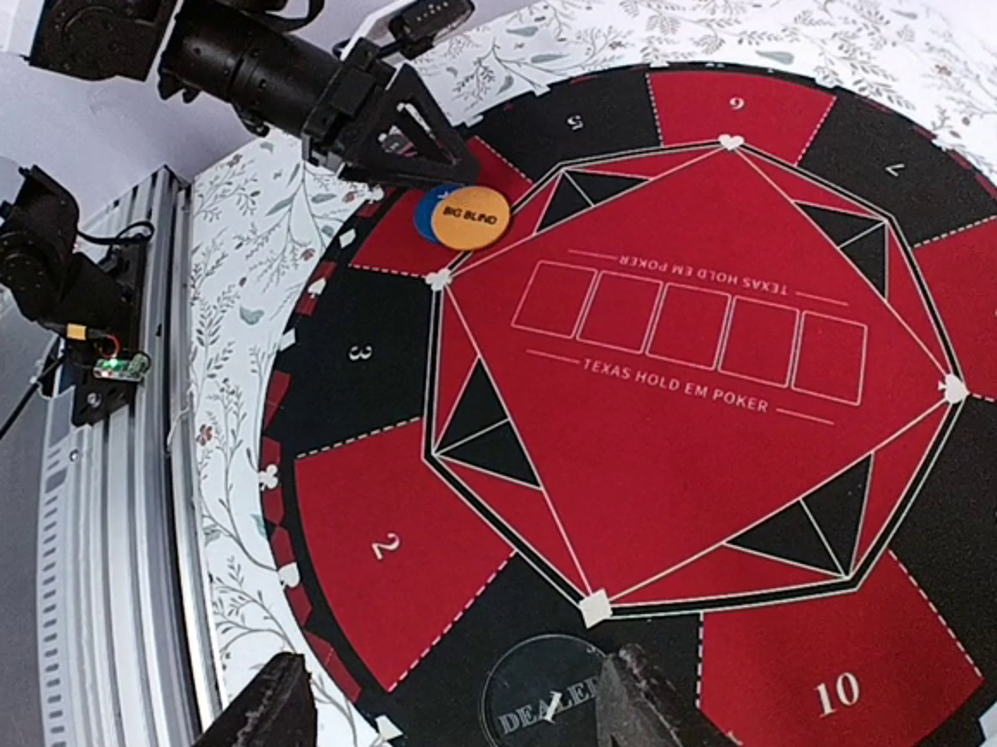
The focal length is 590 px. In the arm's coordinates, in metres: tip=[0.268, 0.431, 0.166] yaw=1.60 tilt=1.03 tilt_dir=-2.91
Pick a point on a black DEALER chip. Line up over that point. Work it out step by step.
Black DEALER chip: pixel (545, 704)
Where the gripper would land: (573, 687)
Gap right in the image ≈ -0.012 m
Gap up in the image ≈ -0.007 m
Image right, in the arm's axes = (cos(yaw), sin(yaw)) = (cos(1.60), sin(1.60)) = (-0.029, 1.000)
Image up, in the arm's axes = (-sin(yaw), cos(yaw)) = (-1.000, -0.029)
Move = gap right · image right + gap up · image up = -0.012 · (-0.029, 1.000) + (-0.007) · (-1.000, -0.029) = (0.007, -0.012) m
New position = tip + move = (0.268, 0.431) + (0.007, -0.012) = (0.275, 0.419) m
Distance to move = √(0.007² + (-0.012)²) = 0.014 m
Lined up before moving (within 0.02 m)? 0.014 < 0.02, so yes
